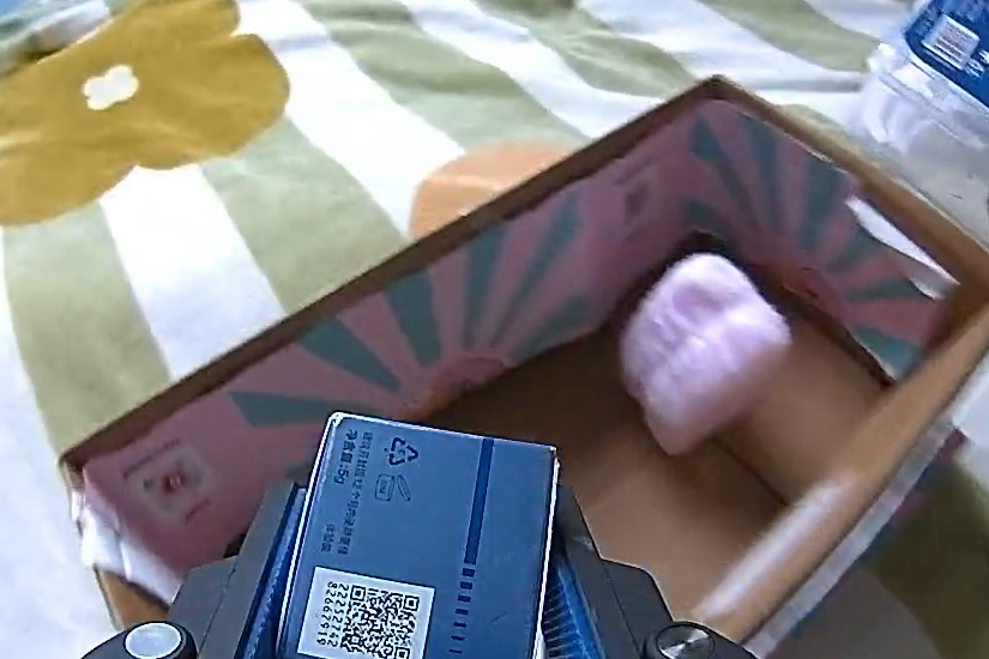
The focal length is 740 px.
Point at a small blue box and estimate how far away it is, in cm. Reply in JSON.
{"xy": [416, 582], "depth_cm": 9.1}
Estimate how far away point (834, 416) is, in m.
0.295
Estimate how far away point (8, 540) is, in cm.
29.4
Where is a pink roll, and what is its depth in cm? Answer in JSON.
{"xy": [703, 345], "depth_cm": 26.2}
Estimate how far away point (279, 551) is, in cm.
9.8
